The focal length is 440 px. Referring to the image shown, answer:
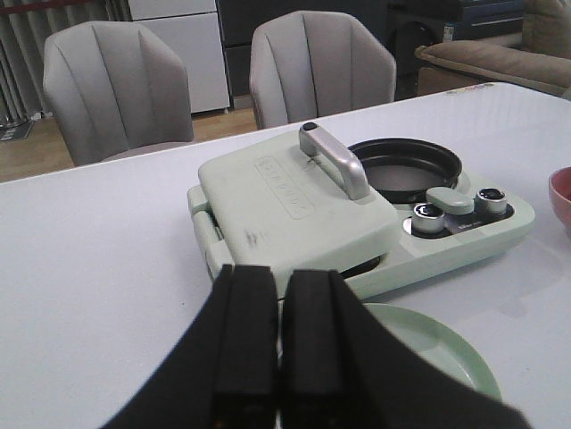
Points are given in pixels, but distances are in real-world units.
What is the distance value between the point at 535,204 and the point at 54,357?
62.3 cm

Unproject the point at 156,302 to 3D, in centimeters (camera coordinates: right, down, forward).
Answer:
(-14.7, 12.3, 50.0)

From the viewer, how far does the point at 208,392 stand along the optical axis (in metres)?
0.066

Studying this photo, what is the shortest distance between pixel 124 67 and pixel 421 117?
1.153 meters

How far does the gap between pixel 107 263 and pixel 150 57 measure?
4.033 feet

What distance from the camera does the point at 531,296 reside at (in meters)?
0.464

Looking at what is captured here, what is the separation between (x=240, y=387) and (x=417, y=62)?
203.6 centimetres

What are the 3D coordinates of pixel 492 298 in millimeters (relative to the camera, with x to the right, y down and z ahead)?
(217, 110, 464)

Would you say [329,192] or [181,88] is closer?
[329,192]

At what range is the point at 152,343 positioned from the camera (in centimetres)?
44.7

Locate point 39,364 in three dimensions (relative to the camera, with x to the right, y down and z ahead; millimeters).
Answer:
(-243, 167, 435)

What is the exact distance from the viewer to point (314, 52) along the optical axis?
143.5 centimetres

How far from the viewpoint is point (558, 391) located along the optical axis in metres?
0.367

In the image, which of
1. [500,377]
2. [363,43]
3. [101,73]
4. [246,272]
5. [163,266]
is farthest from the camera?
[101,73]

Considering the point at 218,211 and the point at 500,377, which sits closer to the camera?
the point at 500,377

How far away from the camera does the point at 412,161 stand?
2.091 feet

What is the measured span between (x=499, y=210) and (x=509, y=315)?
11.4 centimetres

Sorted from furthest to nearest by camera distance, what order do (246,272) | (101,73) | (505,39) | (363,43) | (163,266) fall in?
1. (505,39)
2. (101,73)
3. (363,43)
4. (163,266)
5. (246,272)

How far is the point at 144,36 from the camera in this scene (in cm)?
161.8

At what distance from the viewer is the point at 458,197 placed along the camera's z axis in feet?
1.498

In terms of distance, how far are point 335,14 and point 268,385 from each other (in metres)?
1.494

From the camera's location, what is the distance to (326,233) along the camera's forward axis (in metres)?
0.413

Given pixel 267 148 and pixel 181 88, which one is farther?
pixel 181 88
